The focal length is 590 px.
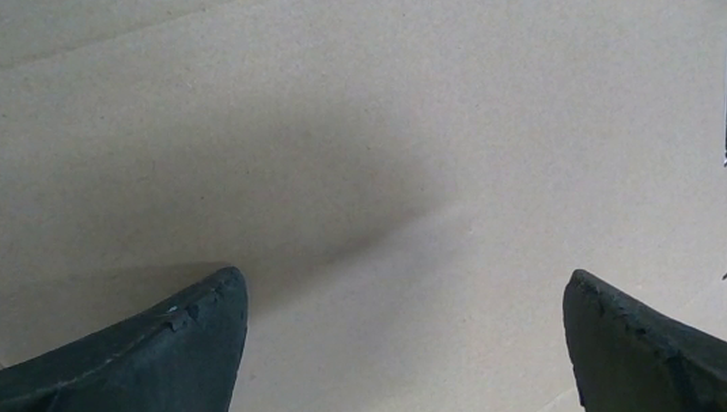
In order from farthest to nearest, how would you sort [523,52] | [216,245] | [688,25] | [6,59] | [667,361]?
[688,25], [523,52], [216,245], [6,59], [667,361]

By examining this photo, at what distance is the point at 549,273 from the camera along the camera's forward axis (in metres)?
0.20

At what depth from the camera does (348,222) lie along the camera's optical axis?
160 millimetres

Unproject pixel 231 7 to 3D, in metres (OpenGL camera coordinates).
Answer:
(-0.028, 0.043, -0.129)

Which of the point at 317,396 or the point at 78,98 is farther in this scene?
the point at 317,396

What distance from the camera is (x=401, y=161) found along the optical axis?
16.1cm

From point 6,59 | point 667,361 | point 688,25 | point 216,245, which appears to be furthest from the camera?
point 688,25

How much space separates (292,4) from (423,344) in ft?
0.36

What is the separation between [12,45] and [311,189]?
0.07m

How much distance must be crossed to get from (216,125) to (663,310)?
0.694 feet

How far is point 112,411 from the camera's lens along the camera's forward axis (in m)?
0.09

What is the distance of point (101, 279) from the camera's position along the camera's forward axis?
5.32 inches

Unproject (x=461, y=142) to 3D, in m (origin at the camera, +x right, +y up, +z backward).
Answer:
(0.029, 0.018, -0.169)

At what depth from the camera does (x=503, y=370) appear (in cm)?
21.1

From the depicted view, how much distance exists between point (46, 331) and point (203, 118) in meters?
0.06

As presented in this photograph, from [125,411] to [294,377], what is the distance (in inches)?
3.25

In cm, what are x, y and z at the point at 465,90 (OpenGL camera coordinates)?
(2.9, 3.2, -16.4)

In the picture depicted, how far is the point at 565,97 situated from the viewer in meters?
0.18

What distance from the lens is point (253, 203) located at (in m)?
0.15

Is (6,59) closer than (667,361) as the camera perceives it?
No

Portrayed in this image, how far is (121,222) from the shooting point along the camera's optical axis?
133mm

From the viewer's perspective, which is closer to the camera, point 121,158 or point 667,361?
point 667,361
